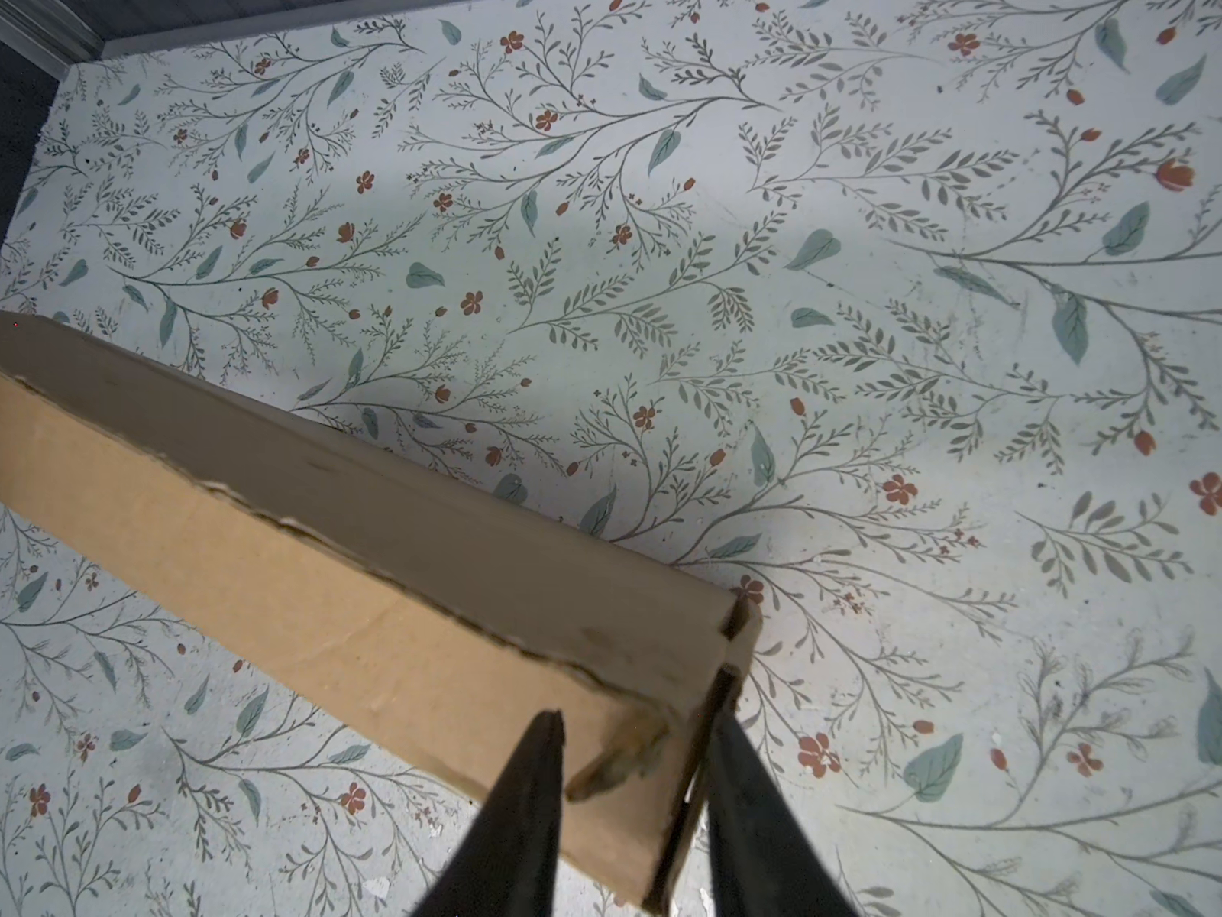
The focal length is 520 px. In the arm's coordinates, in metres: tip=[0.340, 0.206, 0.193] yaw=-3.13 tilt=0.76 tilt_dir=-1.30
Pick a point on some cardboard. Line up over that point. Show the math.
Cardboard: pixel (333, 587)
Going straight down, the gripper lands at: (713, 645)
Gap right in the image ~ -0.083 m
Gap up in the image ~ 0.026 m
Image right, in the arm's axes = (cos(yaw), sin(yaw)) = (cos(-3.13), sin(-3.13)) = (-1.000, -0.012)
Image up, in the arm's axes = (-sin(yaw), cos(yaw)) = (0.012, -1.000)
Move = gap right * image right + gap up * image up = -0.083 * (-1.000, -0.012) + 0.026 * (0.012, -1.000) = (0.083, -0.025) m
New position = tip + move = (0.340, 0.206) + (0.083, -0.025) = (0.423, 0.181) m
Length of the move = sqrt(0.083**2 + (-0.025)**2) = 0.087 m
Lined up already (within 0.02 m)? 0.087 >= 0.02, so no
